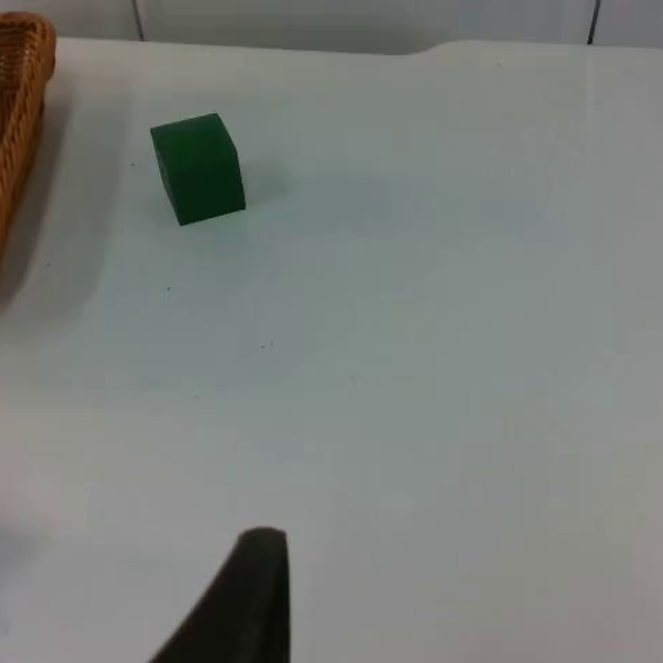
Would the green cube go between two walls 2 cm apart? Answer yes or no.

No

